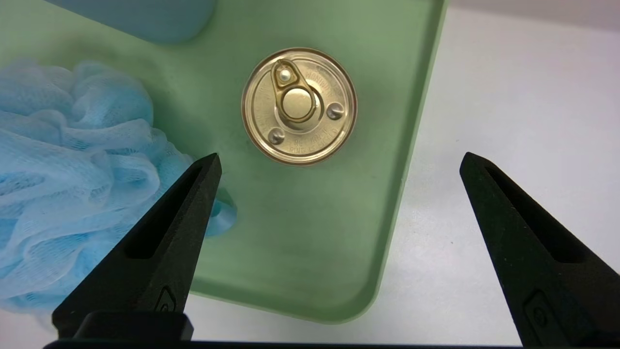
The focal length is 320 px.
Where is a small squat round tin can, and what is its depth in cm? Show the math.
Position in the image: (300, 100)
Endpoints: (299, 48), (299, 165)
Size in pixels = 165 - 48 = 117 px
Physical size: about 6.5 cm
Depth = focal length * physical size / size in pixels = 320 * 6.5 / 117 = 17.8 cm
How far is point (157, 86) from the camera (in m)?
0.219
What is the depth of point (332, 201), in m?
0.221
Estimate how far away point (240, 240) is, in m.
0.231
